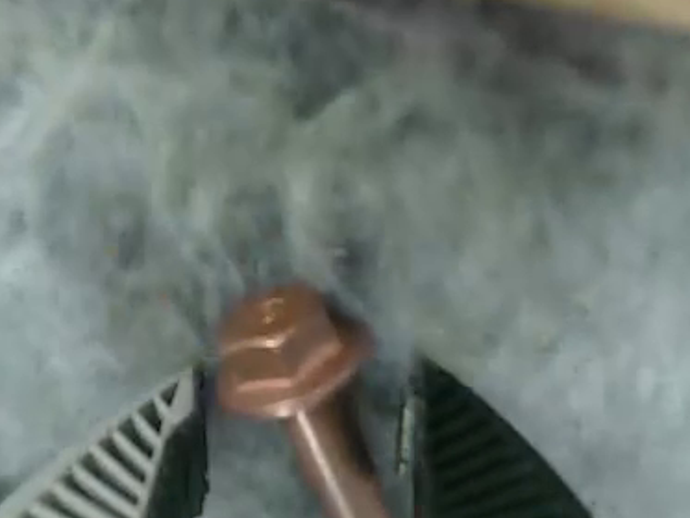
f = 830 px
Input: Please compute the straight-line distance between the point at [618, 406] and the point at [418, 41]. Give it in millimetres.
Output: My estimate is 63 millimetres.
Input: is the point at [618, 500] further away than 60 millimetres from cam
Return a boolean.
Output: True
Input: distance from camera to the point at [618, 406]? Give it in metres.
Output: 0.130 metres.
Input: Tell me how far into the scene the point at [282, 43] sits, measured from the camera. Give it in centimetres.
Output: I'd say 11.0 centimetres.
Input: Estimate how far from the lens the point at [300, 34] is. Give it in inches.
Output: Roughly 4.3 inches from the viewpoint.
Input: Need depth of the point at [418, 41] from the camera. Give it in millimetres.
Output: Looks like 112 millimetres.
